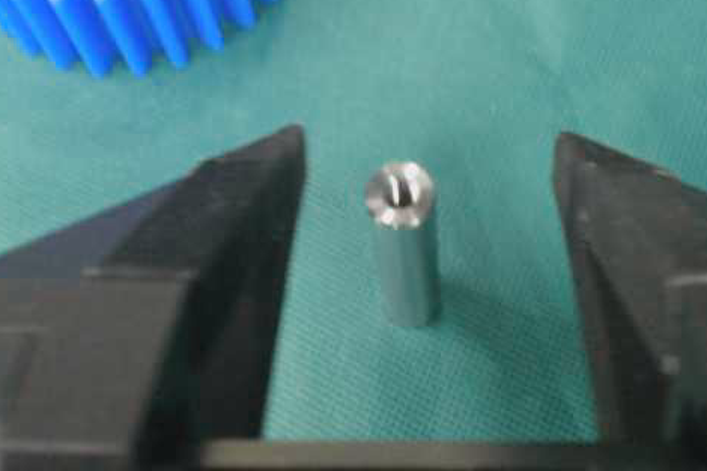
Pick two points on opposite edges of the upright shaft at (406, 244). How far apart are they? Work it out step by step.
Actual span: about 1.1 cm
Edge pixels: (375, 246), (437, 243)
Span in pixels = sqrt((437 - 375)^2 + (246 - 243)^2) = 62 px
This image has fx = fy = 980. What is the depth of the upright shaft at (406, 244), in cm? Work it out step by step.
Distance = focal length * actual span / span in pixels = 980 * 1.1 / 62 = 17.4 cm
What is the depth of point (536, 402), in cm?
18.8
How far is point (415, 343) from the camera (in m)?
0.195
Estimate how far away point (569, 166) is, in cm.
15.4
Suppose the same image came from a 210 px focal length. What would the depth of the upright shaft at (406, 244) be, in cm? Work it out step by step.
Distance = focal length * actual span / span in pixels = 210 * 1.1 / 62 = 3.7 cm
